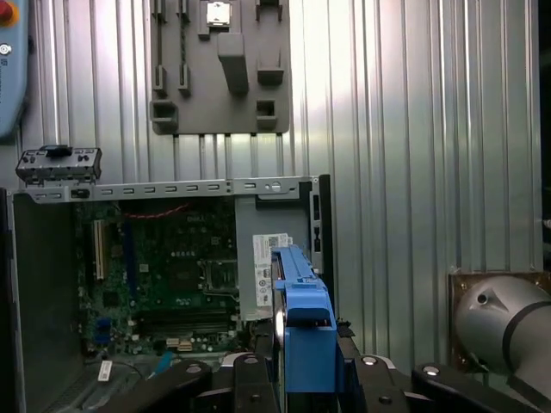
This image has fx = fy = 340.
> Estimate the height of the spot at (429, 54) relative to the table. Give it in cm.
about 0.0 cm
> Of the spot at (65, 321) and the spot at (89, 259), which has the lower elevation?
the spot at (89, 259)
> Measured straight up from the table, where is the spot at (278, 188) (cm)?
about 16.8 cm
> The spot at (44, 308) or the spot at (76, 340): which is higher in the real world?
the spot at (44, 308)
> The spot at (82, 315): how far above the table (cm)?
about 1.7 cm
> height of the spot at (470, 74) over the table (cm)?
about 0.0 cm
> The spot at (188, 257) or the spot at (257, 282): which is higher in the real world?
the spot at (257, 282)
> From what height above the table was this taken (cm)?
about 52.3 cm
